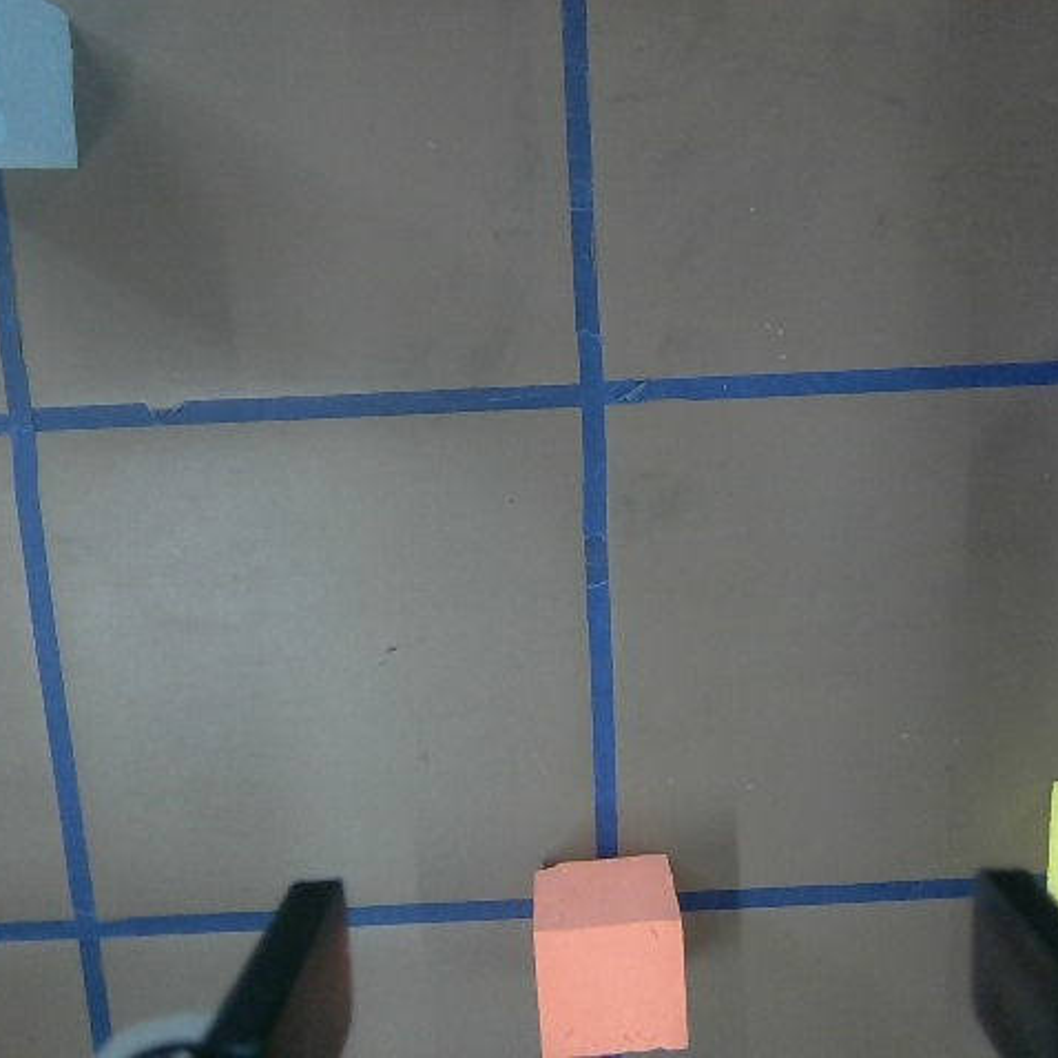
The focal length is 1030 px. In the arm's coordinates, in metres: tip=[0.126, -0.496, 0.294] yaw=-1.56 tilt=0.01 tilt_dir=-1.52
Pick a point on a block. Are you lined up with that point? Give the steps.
Block: pixel (609, 957)
Where the gripper would land: (597, 583)
Offset right in the image ≈ 0.000 m
Offset up in the image ≈ -0.147 m
Image right, in the arm's axes = (cos(yaw), sin(yaw)) = (cos(-1.56), sin(-1.56)) = (0.011, -1.000)
Image up, in the arm's axes = (-sin(yaw), cos(yaw)) = (1.000, 0.011)
Move = offset right * image right + offset up * image up = 0.000 * (0.011, -1.000) + (-0.147) * (1.000, 0.011) = (-0.147, -0.002) m
Target = tip + move = (0.126, -0.496) + (-0.147, -0.002) = (-0.021, -0.498) m
Distance to move = sqrt((-0.147)^2 + (-0.002)^2) = 0.147 m
Lined up (within 0.02 m)? 0.147 >= 0.02, so no
